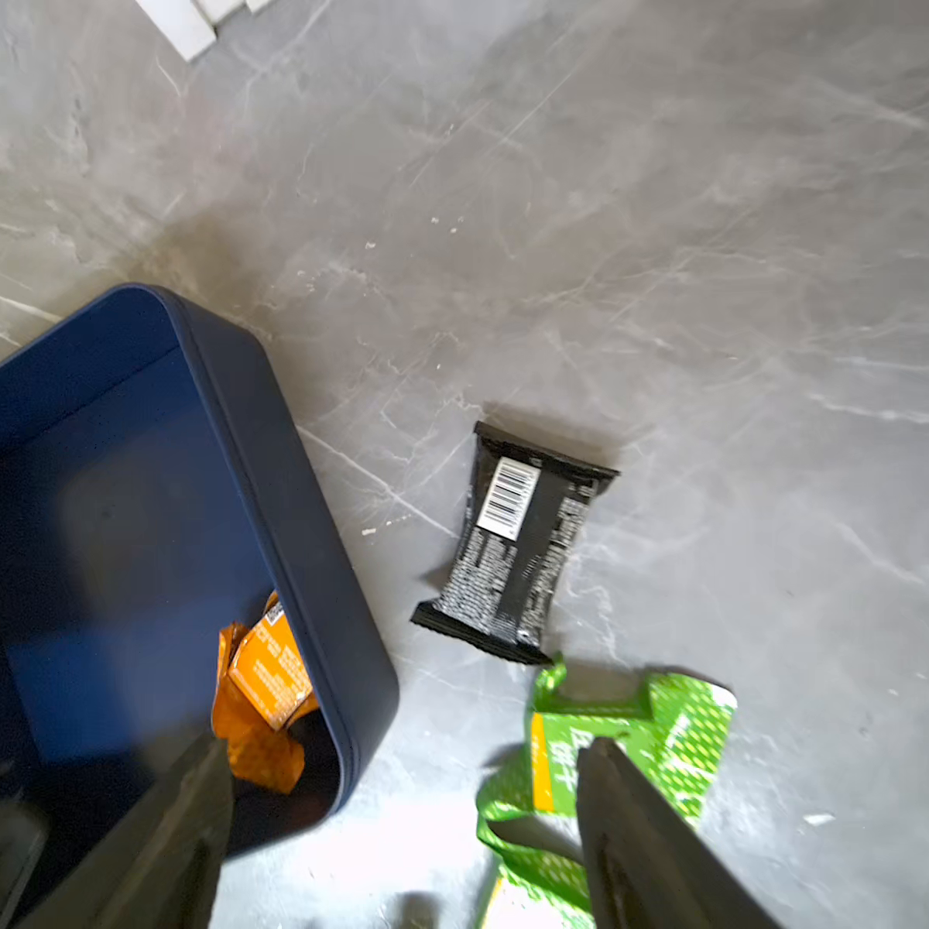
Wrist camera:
Quick check: fingertips to the green packet at (673, 725), along the approach axis, how far? Tell me briefly.
69 mm forward.
On which side, left or right, of the fingers is the green packet at (673, 725)? Tell me briefly.
Right!
